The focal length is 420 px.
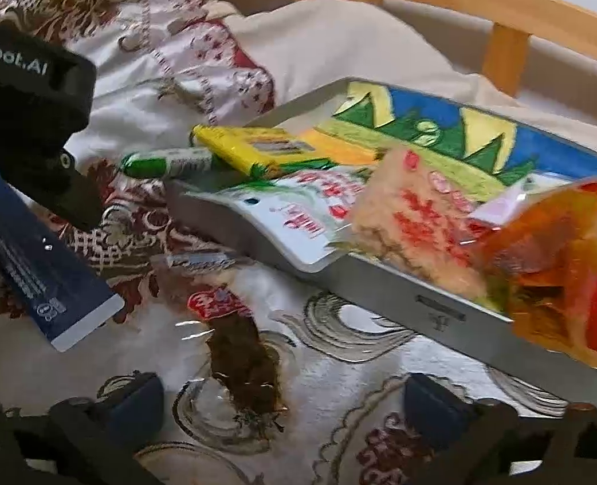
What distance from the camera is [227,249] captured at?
0.249 metres

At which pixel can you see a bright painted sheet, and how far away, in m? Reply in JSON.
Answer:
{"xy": [480, 145], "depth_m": 0.354}

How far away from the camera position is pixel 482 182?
0.318 m

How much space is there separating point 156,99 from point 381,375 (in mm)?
264

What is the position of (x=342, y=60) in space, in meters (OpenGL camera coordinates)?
(0.049, 0.199, -0.439)

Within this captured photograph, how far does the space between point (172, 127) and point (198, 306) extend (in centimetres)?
18.2

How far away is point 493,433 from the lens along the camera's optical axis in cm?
7.4

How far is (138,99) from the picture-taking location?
303 millimetres

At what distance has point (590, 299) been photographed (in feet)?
0.445

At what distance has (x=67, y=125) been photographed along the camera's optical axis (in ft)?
0.295

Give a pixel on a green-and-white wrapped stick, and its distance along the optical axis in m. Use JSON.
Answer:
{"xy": [171, 164], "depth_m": 0.243}

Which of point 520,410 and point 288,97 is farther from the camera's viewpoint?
point 288,97

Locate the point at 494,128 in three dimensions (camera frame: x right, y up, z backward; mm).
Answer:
(180, 107, -357)

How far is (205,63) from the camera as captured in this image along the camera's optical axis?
0.388 meters

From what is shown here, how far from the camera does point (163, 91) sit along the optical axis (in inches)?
12.52

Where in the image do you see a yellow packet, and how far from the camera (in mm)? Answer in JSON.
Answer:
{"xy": [257, 145], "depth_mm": 274}

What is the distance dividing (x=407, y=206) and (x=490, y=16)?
0.357 metres

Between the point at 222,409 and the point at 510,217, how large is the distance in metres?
0.156

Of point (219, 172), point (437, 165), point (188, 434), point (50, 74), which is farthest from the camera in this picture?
point (437, 165)

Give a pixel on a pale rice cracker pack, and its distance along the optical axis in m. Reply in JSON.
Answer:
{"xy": [412, 220], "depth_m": 0.203}

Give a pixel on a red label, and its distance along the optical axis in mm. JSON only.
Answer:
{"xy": [216, 303], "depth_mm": 207}

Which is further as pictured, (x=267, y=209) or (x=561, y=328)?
(x=267, y=209)

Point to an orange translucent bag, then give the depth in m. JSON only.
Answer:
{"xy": [561, 277], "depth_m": 0.160}
